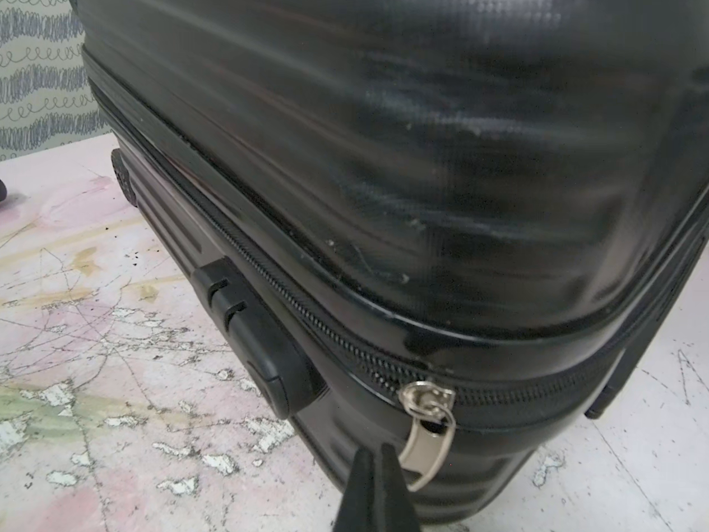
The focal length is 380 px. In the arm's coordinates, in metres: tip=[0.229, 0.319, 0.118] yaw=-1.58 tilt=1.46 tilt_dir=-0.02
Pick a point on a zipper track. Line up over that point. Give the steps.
Zipper track: at (301, 303)
Where the gripper would land: below the image
Error right in the image ≈ -0.022 m
Error up in the image ≈ 0.031 m
Image right, in the arm's axes = (cos(yaw), sin(yaw)) = (cos(-1.58), sin(-1.58)) = (-0.009, -1.000)
Image up, in the arm's axes = (-sin(yaw), cos(yaw)) = (1.000, -0.009)
Move = error right * image right + error up * image up = -0.022 * (-0.009, -1.000) + 0.031 * (1.000, -0.009) = (0.031, 0.022) m
Target = tip + move = (0.229, 0.319) + (0.031, 0.022) = (0.260, 0.341) m
Distance to move = sqrt(0.031^2 + 0.022^2) = 0.038 m
Lined up to begin with (within 0.02 m)? 0.038 >= 0.02, so no
